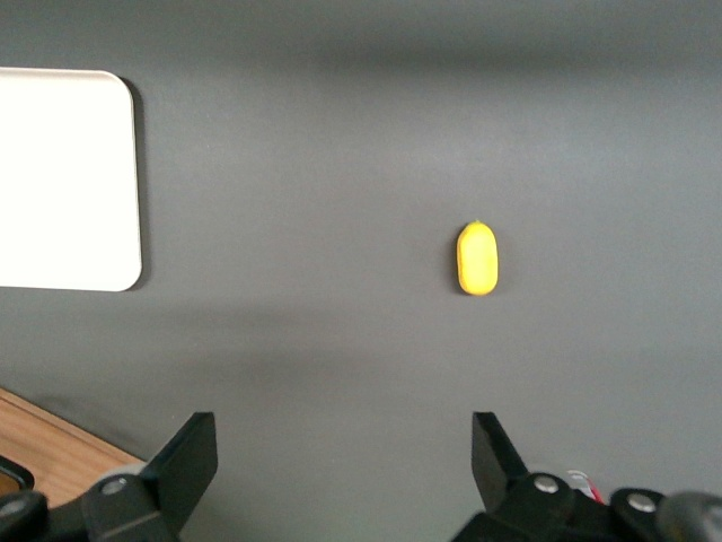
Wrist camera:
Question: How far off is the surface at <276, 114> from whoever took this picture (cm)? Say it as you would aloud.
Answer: fifty-two centimetres

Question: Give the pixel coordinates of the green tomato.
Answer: not in view

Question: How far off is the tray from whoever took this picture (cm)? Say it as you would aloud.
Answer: fifty-four centimetres

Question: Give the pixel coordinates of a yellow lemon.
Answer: <476, 259>

